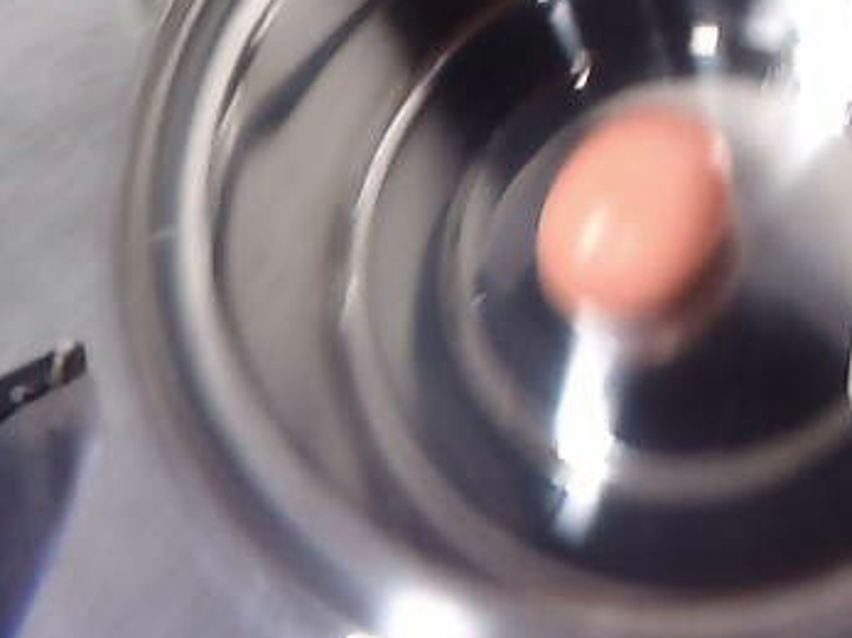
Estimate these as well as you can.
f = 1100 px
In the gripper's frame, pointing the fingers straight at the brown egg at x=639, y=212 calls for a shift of 3.7 centimeters to the right and 3.5 centimeters down.
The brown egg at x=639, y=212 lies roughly 13.8 centimeters from the fingertips.
